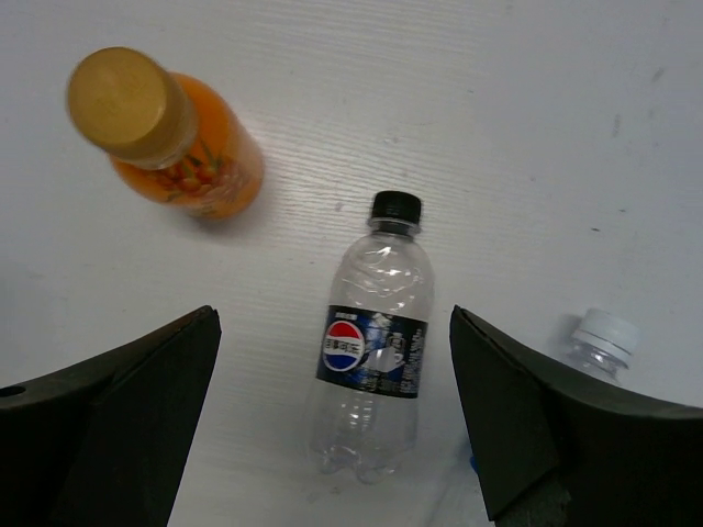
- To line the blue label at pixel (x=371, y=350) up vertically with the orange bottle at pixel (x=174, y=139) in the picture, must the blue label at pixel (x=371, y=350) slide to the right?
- no
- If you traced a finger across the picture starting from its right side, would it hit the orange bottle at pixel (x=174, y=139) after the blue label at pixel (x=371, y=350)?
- yes
